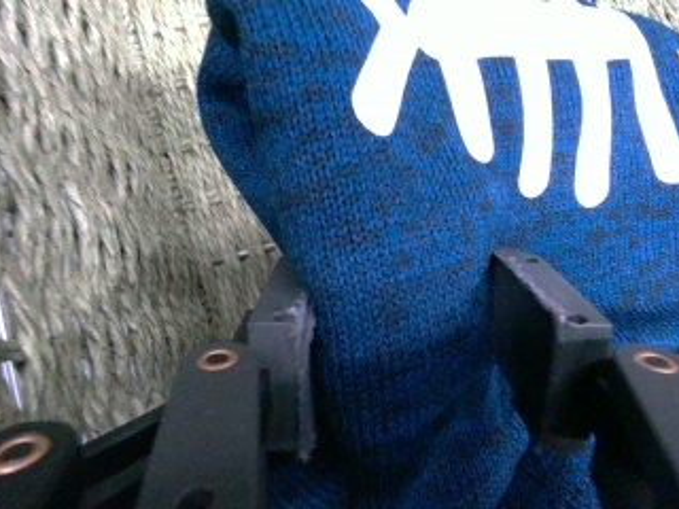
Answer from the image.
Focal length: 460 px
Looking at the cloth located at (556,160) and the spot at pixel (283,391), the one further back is the cloth located at (556,160).
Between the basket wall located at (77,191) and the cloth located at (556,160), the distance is 117 mm.
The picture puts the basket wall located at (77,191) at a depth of 107 mm.
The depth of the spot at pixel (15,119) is 93 mm.
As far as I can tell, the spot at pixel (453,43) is 102 mm from the camera.
